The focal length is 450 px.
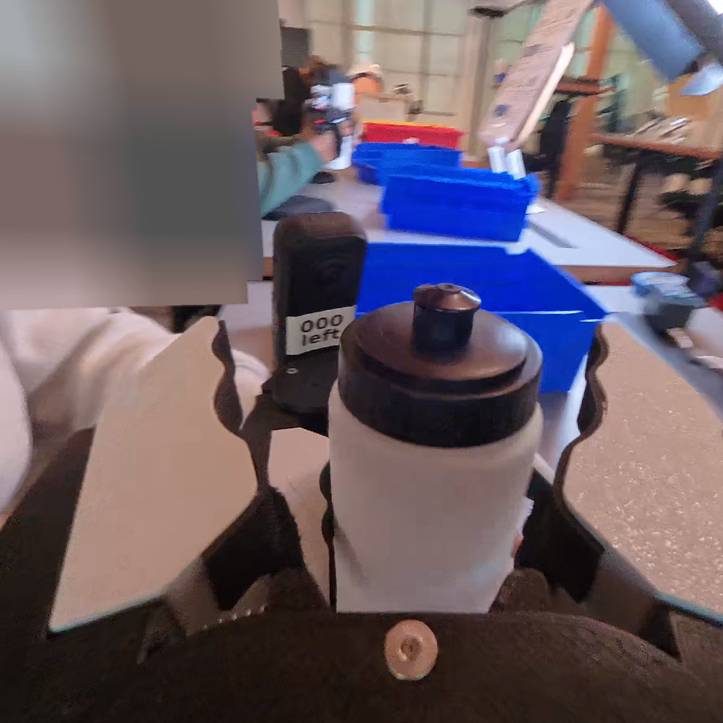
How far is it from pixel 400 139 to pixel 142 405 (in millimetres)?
2016

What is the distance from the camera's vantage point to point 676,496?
0.068m

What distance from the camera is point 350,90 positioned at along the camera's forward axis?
0.934 meters

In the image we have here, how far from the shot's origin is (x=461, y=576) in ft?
0.475

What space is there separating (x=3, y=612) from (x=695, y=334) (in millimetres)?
750

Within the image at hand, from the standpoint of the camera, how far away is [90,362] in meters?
0.372

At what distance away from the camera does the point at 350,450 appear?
0.138 metres

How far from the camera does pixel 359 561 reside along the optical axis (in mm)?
153

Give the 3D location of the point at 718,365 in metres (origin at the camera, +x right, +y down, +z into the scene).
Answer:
(0.435, 0.003, 0.498)

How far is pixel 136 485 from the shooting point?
0.079 m

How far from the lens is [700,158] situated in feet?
6.496

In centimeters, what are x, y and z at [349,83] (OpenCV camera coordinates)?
(-1.7, -59.4, 93.3)

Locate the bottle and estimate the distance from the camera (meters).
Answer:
(425, 500), 0.129 meters
